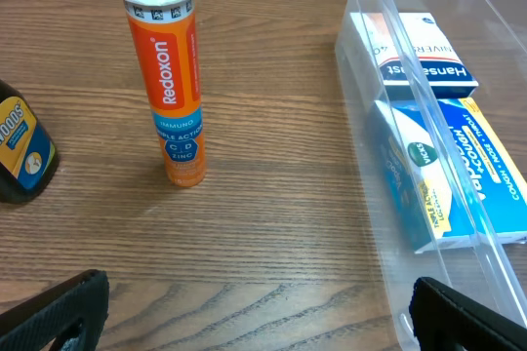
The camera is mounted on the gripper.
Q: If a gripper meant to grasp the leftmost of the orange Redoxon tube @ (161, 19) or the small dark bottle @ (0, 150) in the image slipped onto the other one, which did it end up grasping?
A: the orange Redoxon tube
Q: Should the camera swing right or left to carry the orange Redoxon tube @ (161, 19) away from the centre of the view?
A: right
